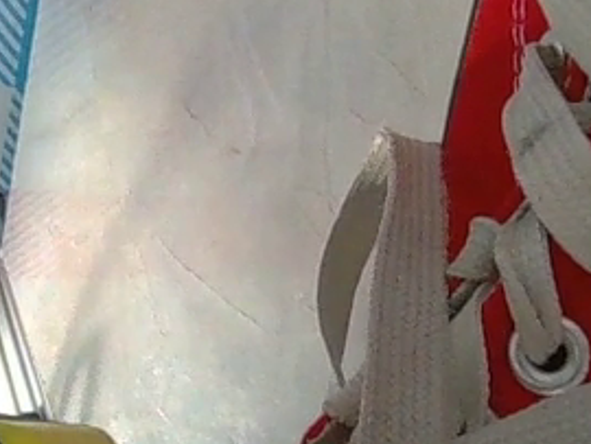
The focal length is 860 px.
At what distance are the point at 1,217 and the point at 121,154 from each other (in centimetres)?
28.1

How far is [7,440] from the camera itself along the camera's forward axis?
0.10 metres

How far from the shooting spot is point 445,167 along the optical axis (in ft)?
0.51

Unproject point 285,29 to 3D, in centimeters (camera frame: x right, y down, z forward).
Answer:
(-0.3, -5.7, 25.8)

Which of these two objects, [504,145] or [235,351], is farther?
[235,351]

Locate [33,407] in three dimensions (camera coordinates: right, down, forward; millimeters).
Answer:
(-156, 111, 498)

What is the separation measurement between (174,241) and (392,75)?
5.45 inches

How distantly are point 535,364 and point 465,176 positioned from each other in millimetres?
46

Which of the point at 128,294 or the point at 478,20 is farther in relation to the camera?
the point at 128,294

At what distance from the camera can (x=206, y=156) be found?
0.30 metres

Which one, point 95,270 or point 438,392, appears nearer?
point 438,392

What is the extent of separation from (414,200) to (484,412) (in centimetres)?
3.7

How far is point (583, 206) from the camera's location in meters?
0.10

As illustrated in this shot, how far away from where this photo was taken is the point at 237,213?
11.08 inches

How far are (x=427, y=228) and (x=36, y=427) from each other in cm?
6.2

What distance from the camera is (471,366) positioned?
110 millimetres

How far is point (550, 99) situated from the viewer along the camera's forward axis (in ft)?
0.37

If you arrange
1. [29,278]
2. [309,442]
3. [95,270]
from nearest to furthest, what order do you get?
[309,442] → [95,270] → [29,278]

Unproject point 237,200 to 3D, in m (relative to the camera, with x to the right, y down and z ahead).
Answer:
(-0.019, -0.007, 0.282)

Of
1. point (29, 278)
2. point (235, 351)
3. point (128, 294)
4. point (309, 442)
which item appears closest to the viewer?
point (309, 442)

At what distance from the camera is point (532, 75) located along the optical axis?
117 millimetres

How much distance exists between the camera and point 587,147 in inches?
4.15
